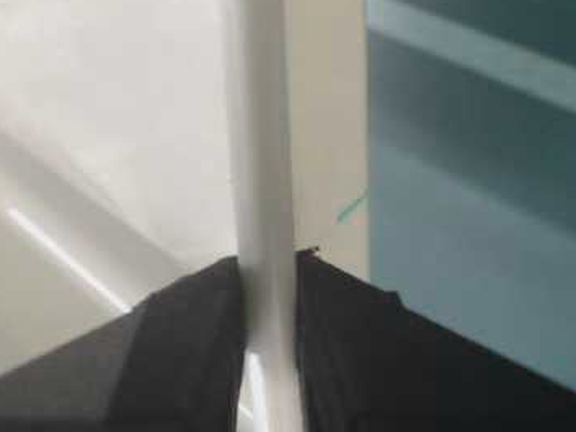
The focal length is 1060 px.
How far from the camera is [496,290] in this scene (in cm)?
33.4

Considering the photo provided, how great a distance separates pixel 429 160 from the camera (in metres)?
0.340

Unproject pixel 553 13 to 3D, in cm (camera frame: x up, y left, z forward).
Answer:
(5.2, -6.9, 28.0)

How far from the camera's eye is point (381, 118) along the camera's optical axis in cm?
35.3

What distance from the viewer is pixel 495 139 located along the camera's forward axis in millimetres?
314

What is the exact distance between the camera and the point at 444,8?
0.313 meters

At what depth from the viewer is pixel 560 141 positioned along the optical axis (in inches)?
11.54

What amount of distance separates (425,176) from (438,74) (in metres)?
0.036

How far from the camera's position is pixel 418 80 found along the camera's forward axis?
332 mm

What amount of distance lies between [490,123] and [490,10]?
0.109 feet

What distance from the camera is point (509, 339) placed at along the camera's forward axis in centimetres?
33.8

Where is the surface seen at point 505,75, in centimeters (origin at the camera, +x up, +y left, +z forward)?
(3.9, -6.1, 30.2)

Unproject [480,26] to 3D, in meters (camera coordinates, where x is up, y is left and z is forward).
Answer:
(0.053, -0.054, 0.303)

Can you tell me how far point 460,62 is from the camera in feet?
1.031
